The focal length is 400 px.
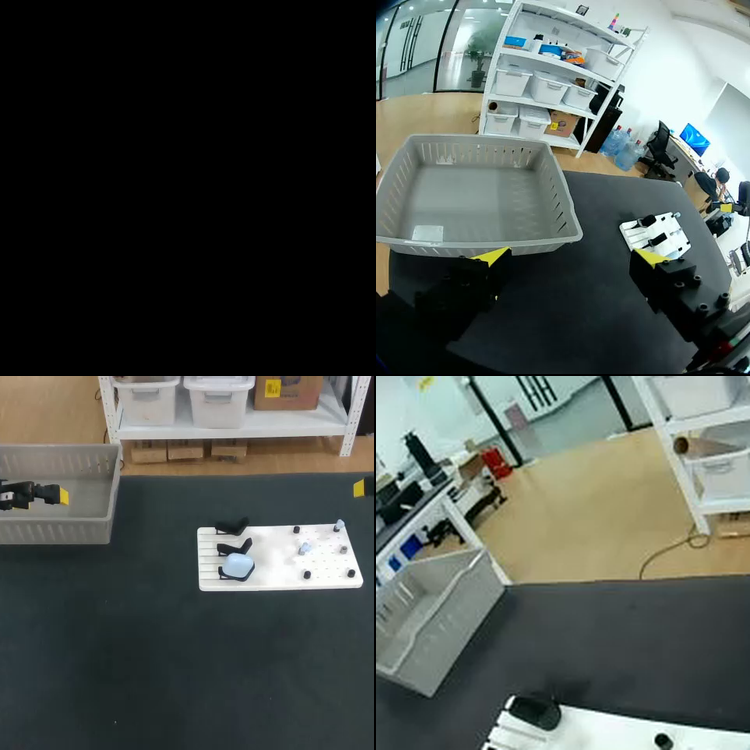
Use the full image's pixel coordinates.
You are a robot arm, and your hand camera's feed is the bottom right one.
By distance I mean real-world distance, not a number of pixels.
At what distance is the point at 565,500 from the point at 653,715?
279.9 cm

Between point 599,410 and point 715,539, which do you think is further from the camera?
point 599,410

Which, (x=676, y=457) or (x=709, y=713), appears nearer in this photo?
(x=709, y=713)

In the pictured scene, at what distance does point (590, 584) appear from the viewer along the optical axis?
523mm

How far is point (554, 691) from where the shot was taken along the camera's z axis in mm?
401

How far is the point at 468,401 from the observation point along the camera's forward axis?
14.369 ft

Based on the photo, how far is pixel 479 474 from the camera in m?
4.330

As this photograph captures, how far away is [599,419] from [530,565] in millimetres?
2050

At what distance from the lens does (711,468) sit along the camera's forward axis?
5.112ft

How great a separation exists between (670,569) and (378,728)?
1433 millimetres

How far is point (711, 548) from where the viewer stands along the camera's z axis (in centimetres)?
168.7

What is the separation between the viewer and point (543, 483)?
3698 mm

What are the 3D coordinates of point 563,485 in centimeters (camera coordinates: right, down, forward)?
(-0.9, -65.7, 333.3)

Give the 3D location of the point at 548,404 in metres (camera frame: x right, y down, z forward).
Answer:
(-0.221, -1.685, 4.013)

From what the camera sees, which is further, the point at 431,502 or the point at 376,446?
the point at 376,446

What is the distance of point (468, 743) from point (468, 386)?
453.7 cm

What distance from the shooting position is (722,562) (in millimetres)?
1579
